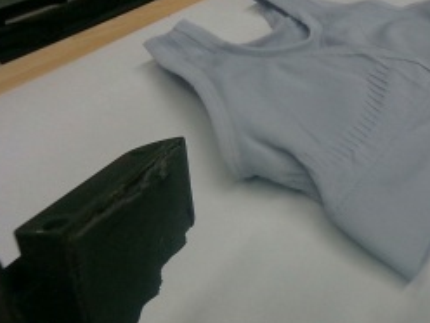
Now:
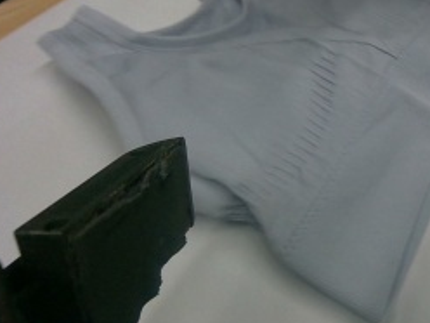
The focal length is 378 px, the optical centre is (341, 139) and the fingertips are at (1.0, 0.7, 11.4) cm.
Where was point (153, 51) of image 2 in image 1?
[237, 56]
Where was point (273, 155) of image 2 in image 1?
[330, 139]
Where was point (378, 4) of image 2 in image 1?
[424, 38]
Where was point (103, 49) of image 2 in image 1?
[197, 51]
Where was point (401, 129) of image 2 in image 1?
out of view
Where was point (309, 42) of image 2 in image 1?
[367, 57]
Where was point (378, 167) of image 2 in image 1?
[419, 159]
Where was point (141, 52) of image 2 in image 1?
[227, 56]
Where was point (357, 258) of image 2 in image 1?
[396, 226]
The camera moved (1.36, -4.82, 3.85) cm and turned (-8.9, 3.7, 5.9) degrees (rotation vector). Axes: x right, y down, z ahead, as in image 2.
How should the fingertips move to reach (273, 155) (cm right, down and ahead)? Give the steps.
In image 1: (330, 139)
Lens distortion: small
Corrected for the turn = (330, 139) rotated by (8.9, -3.7, -5.9) degrees = (302, 82)
Shift in y = 82 - 155 = -73 px
Pixels from centre = 82 - 139 = -57 px
Depth = (focal length * move down - pixels from centre * move ahead) / shift = (378 * (-4.82) - (-57) * 3.85) / (-73) = (-1821.96 - (-219.45)) / (-73) = -1602.51 / (-73) = 22.0 cm
Right of the camera = (x - centre x) * depth / focal length = (273 - 341) * 22.0 / 378 = -4.0 cm
Down from the camera = (y - centre y) * depth / focal length = (155 - 139) * 22.0 / 378 = 0.9 cm
Offset = (right, down, depth) - fingertips = (-4.0, 0.9, 22.0) - (1.0, 0.7, 11.4) = (-5.0, 0.2, 10.6) cm
Would closing now pinch that exact spot? no
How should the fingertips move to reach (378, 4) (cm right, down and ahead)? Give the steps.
In image 1: (424, 38)
Lens distortion: small
Corrected for the turn = (424, 38) rotated by (8.9, -3.7, -5.9) degrees = (388, -34)
Shift in y = -34 - 4 = -38 px
Pixels from centre = -34 - 139 = -173 px
Depth = (focal length * move down - pixels from centre * move ahead) / shift = (378 * (-4.82) - (-173) * 3.85) / (-38) = (-1821.96 - (-666.05)) / (-38) = -1155.91 / (-38) = 30.4 cm
Right of the camera = (x - centre x) * depth / focal length = (378 - 341) * 30.4 / 378 = 3.0 cm
Down from the camera = (y - centre y) * depth / focal length = (4 - 139) * 30.4 / 378 = -10.9 cm
Offset = (right, down, depth) - fingertips = (3.0, -10.9, 30.4) - (1.0, 0.7, 11.4) = (2.0, -11.6, 19.0) cm
Would closing now pinch that exact spot? no
